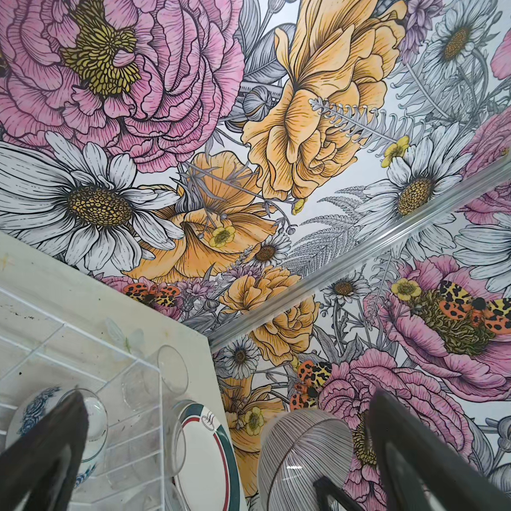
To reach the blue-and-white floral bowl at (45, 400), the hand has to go left.
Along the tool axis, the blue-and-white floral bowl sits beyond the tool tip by 16 centimeters.
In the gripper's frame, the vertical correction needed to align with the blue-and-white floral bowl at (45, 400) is 20 centimeters down.
